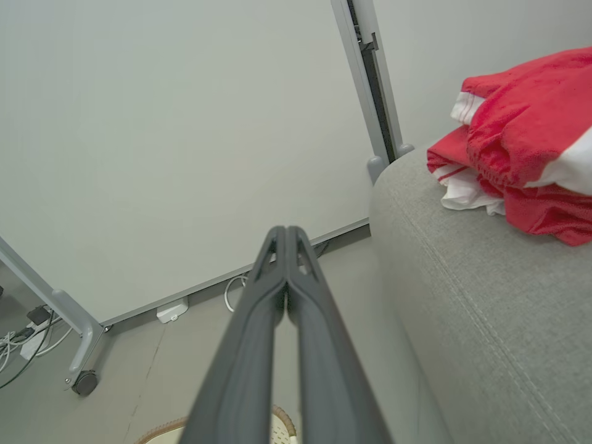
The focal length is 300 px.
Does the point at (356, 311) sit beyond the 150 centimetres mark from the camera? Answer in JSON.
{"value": false}

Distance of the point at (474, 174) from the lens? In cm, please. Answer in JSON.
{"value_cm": 31.3}

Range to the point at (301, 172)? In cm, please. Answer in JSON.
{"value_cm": 75.2}

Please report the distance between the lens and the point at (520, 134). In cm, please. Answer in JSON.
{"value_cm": 19.6}

